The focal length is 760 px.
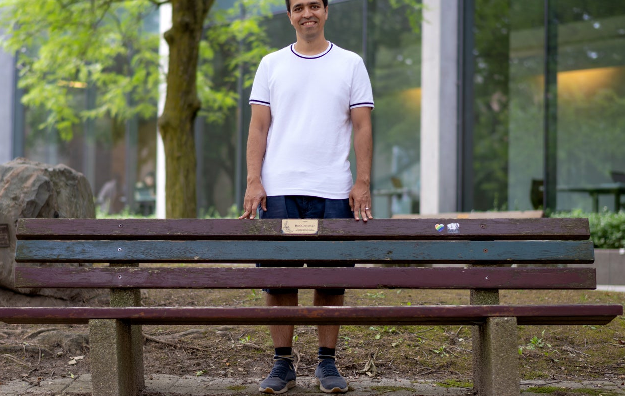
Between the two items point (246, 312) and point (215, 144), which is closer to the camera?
point (246, 312)

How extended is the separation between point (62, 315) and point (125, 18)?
34.2 ft

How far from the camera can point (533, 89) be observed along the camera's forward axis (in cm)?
1310

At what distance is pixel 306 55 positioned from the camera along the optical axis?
3800 mm

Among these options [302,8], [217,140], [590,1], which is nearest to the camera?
[302,8]

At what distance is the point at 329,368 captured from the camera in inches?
152

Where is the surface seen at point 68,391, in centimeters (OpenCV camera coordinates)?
(-124, 99, 387)

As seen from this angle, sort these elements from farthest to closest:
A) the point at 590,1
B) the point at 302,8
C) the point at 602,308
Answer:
the point at 590,1, the point at 302,8, the point at 602,308

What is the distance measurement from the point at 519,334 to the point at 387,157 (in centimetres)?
954

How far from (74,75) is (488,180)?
7.26 m

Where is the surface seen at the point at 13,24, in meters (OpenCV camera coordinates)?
(-4.68, -2.71, 11.83)

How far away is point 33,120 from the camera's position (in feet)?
65.3

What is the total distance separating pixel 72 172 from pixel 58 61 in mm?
6372

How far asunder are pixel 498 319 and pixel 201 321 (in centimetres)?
130

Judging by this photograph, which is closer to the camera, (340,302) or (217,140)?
(340,302)

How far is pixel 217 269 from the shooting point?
3501 mm

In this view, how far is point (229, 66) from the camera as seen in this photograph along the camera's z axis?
1529 cm

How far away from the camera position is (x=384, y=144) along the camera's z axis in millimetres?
14317

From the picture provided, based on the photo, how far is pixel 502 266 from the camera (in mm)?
3824

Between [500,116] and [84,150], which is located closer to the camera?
[500,116]

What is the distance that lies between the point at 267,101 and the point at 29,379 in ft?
6.50

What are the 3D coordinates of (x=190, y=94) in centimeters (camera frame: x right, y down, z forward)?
(-142, -120, 884)

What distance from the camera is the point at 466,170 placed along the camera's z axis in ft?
44.0
